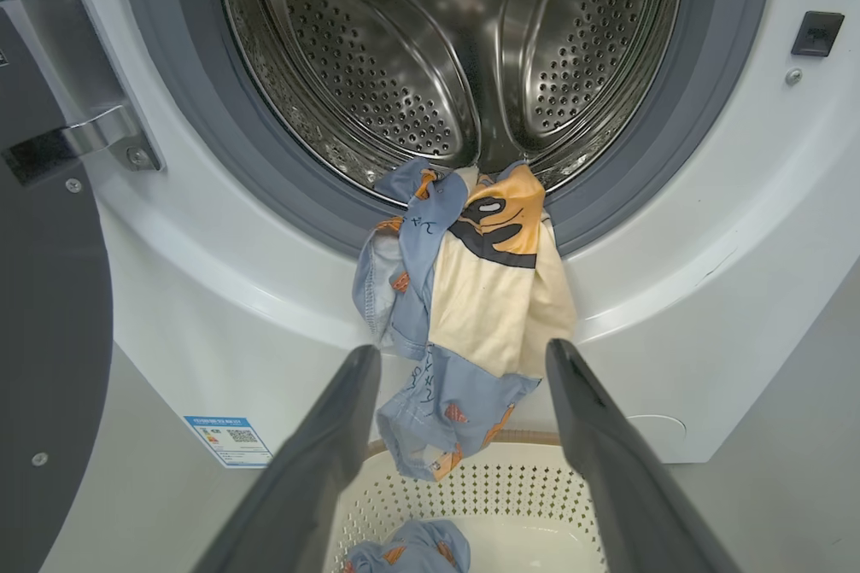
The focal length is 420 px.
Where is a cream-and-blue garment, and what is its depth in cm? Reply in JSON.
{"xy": [462, 294], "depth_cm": 26.8}
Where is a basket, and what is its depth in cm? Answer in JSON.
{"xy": [511, 496], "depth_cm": 42.8}
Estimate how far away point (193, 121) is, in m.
0.23
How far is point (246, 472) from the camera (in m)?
0.48
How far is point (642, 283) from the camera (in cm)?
30.7
